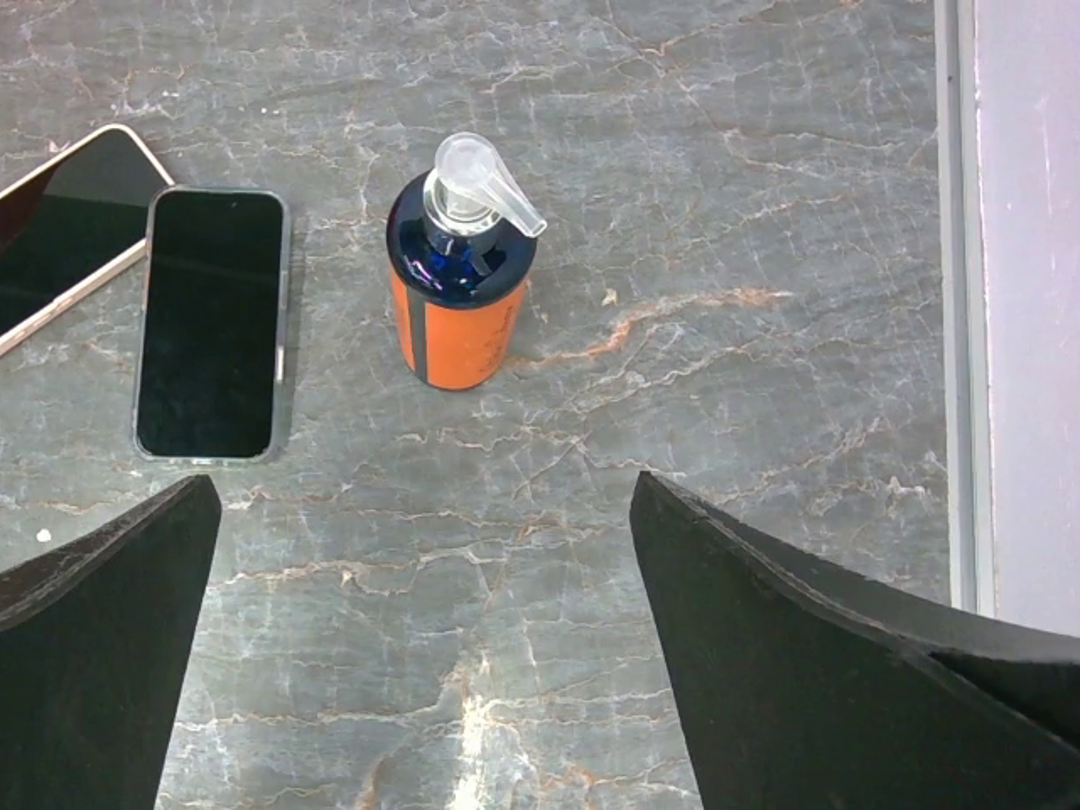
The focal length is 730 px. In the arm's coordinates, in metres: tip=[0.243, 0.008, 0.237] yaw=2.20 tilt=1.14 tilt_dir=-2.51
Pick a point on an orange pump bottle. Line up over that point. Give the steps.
Orange pump bottle: at (458, 289)
Going straight down, the gripper lands at: (431, 553)
Error right in the picture ~ 0.012 m
Error up in the picture ~ 0.084 m
Picture right, in the arm's axes = (cos(yaw), sin(yaw)) = (cos(2.20), sin(2.20)) = (-0.589, 0.808)
Picture up, in the arm's axes = (-sin(yaw), cos(yaw)) = (-0.808, -0.589)
Move = error right * picture right + error up * picture up = 0.012 * (-0.589, 0.808) + 0.084 * (-0.808, -0.589) = (-0.075, -0.040) m
Goal = tip + move = (0.243, 0.008) + (-0.075, -0.040) = (0.168, -0.032) m
Distance to move = sqrt((-0.075)**2 + (-0.040)**2) = 0.085 m
Lined up before the move (within 0.02 m)? 0.085 >= 0.02, so no
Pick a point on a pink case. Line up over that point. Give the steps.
Pink case: at (37, 243)
Going straight down, the gripper lands at: (431, 553)
Error right in the picture ~ -0.215 m
Error up in the picture ~ 0.169 m
Picture right, in the arm's axes = (cos(yaw), sin(yaw)) = (cos(2.20), sin(2.20)) = (-0.589, 0.808)
Picture up, in the arm's axes = (-sin(yaw), cos(yaw)) = (-0.808, -0.589)
Move = error right * picture right + error up * picture up = -0.215 * (-0.589, 0.808) + 0.169 * (-0.808, -0.589) = (-0.010, -0.273) m
Goal = tip + move = (0.243, 0.008) + (-0.010, -0.273) = (0.233, -0.265) m
Distance to move = sqrt((-0.010)**2 + (-0.273)**2) = 0.273 m
Lined up before the move (within 0.02 m)? 0.273 >= 0.02, so no
